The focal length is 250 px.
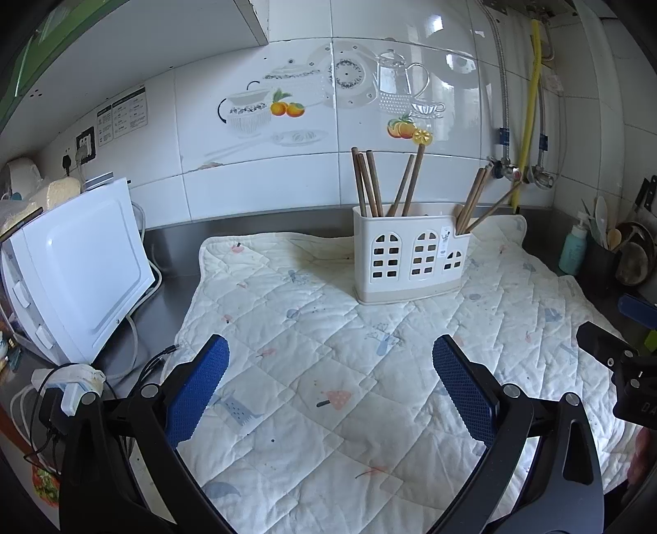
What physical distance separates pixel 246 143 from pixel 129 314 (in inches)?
16.19

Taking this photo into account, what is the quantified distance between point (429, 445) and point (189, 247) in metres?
0.565

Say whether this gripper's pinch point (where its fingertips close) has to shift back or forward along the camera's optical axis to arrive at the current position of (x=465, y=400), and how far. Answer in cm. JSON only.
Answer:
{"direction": "back", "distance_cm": 5.5}

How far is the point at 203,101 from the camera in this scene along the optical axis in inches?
14.95

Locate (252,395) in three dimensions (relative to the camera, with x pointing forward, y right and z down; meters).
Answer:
(0.249, -0.088, 0.146)

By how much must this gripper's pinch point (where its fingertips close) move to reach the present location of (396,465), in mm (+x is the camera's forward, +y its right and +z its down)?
(41, 60, 147)

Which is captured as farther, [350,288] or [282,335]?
[350,288]

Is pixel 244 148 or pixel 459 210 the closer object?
pixel 459 210

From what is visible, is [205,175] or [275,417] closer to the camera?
[275,417]

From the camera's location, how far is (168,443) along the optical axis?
0.044 metres

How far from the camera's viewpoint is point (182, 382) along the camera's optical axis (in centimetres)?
7.0

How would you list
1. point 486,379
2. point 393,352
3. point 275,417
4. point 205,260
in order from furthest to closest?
point 205,260 > point 393,352 > point 275,417 > point 486,379

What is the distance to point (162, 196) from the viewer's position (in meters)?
0.462

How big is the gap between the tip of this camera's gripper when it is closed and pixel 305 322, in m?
0.239

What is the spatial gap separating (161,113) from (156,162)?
11.1 centimetres

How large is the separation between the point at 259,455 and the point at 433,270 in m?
0.350

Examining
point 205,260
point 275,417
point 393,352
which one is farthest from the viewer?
point 205,260

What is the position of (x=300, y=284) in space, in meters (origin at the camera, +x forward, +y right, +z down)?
(0.456, -0.055, 0.034)

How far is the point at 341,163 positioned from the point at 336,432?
451 mm

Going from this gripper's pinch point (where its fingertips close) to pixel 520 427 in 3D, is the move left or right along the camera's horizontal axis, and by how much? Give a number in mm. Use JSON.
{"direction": "right", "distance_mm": 55}

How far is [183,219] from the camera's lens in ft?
1.620

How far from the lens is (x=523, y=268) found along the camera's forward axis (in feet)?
1.504

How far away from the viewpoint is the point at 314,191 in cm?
49.5

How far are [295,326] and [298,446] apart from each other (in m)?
0.183

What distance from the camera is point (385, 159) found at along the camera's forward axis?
18.60 inches

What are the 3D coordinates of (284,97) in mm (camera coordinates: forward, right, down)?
(399, -89, -319)

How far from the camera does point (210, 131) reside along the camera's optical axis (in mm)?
413
